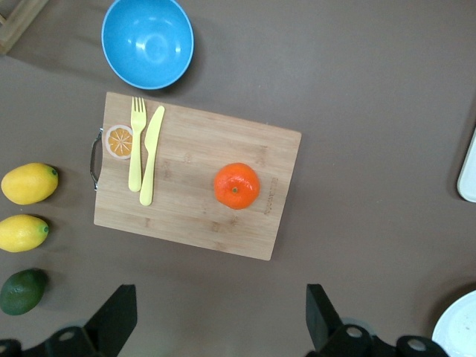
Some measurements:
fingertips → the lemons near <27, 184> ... 442 millimeters
